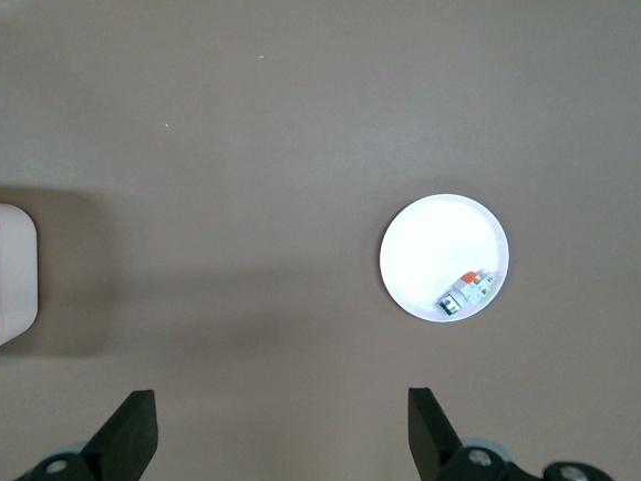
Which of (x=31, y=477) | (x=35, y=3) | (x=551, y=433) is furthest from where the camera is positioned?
(x=551, y=433)

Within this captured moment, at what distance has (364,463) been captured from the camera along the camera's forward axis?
2.186 feet

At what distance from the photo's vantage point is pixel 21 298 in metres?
0.583

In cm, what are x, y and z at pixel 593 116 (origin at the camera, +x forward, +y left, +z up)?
(61.7, -39.1, 17.7)

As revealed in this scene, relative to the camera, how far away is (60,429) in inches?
25.99

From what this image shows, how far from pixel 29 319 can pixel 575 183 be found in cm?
82.0

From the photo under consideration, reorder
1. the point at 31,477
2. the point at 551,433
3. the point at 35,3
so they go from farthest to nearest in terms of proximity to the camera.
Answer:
1. the point at 551,433
2. the point at 35,3
3. the point at 31,477

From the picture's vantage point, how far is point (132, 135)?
0.618 meters

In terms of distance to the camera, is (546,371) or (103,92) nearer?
(103,92)

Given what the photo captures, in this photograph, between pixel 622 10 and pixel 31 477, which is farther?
pixel 622 10

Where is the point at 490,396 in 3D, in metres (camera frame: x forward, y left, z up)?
(0.656, -0.260, -0.238)

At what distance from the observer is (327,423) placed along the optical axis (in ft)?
2.164

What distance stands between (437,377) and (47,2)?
0.793 metres

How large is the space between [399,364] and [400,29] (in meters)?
0.487

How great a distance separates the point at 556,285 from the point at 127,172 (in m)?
0.656

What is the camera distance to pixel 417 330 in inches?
25.43

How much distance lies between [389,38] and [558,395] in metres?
0.588

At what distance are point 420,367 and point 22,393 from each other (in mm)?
620

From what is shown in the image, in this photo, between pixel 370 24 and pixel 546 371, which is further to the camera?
pixel 546 371

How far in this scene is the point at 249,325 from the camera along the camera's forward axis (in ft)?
2.117

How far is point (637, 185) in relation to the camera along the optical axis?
24.66 inches

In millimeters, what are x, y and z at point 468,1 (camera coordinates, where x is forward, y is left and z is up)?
(602, -208, 335)

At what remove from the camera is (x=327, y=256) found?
63.6 cm
